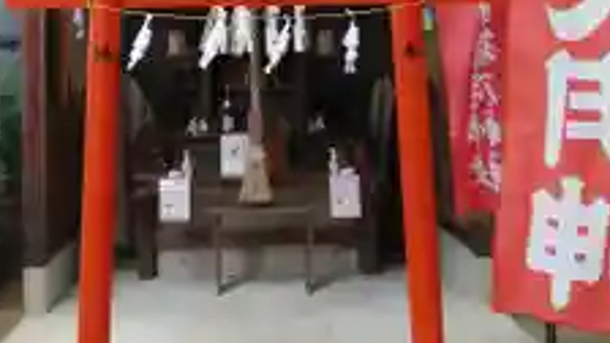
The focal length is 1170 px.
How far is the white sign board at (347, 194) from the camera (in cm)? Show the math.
Edge pixels: (344, 167), (346, 220)
Physical size ≈ 42.8 cm
Apparent size = sqrt((346 - 344)^2 + (220 - 167)^2) = 53 px
Distance from the camera = focal length * physical size / apparent size = 1170 * 42.8 / 53 = 944.8 cm
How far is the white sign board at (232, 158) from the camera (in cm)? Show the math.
Edge pixels: (233, 132), (233, 180)
Physical size ≈ 39.1 cm
Apparent size = 180 - 132 = 48 px
Distance from the camera = focal length * physical size / apparent size = 1170 * 39.1 / 48 = 953.1 cm
